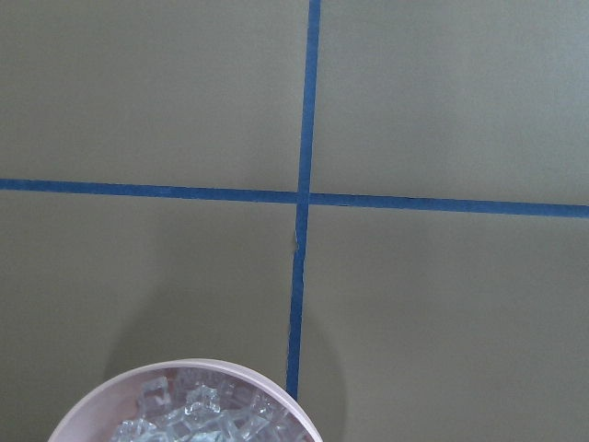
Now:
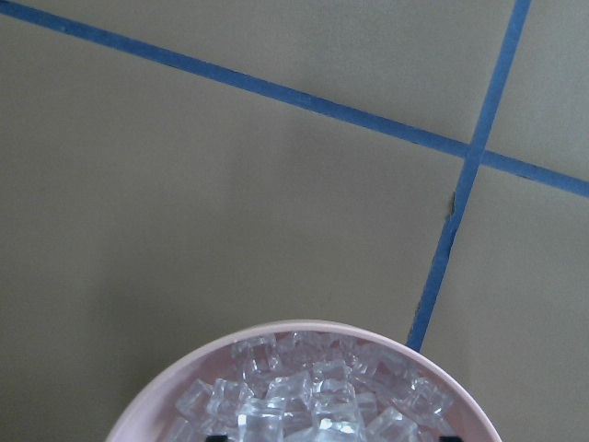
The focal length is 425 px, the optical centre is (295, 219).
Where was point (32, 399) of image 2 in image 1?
out of view
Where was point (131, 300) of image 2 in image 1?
[71, 375]
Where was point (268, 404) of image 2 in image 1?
[160, 430]
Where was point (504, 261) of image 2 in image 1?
[348, 275]
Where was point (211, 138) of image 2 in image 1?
[103, 237]
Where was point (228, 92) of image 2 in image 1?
[108, 200]
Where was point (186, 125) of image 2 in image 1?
[83, 232]
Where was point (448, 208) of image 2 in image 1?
[293, 244]
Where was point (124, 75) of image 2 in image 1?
[32, 208]
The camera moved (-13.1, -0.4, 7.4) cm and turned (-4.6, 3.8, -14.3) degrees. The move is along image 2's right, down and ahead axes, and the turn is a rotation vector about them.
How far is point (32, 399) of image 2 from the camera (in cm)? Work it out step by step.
In image 1: out of view, so can't triangulate
Depth by eye: about 28.8 cm
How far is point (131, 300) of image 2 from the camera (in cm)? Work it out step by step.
In image 1: (71, 375)
Lens distortion: small
With the camera's turn undone = (71, 375) rotated by (4.6, -3.8, 14.3) degrees = (11, 279)
Parallax in x = 11 - 131 = -120 px
Pixels from centre = 11 - 295 = -284 px
Depth = (focal length * move right - pixels from centre * move ahead) / parallax = (425 * (-13.1) - (-284) * 7.4) / (-120) = (-5567.5 - (-2101.6)) / (-120) = -3465.9 / (-120) = 28.9 cm
